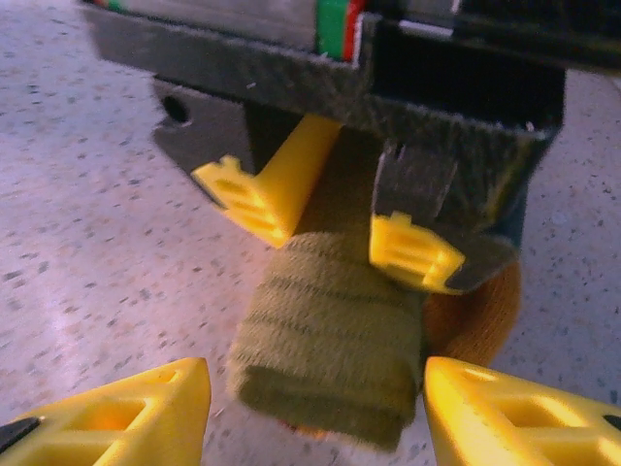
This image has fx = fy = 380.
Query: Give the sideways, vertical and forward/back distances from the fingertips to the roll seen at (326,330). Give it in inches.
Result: Shift 0.1 inches to the right, 0.4 inches up and 0.2 inches forward.
